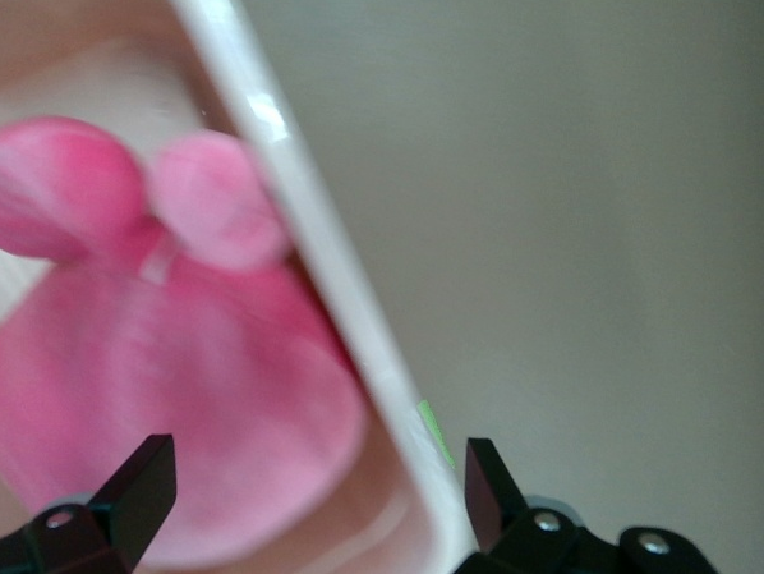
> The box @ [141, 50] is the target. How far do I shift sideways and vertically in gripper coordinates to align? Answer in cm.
In the end effector's frame, pointing the fingers straight at the box @ [141, 50] calls for a shift of 11.1 centimetres to the left and 17.0 centimetres up.
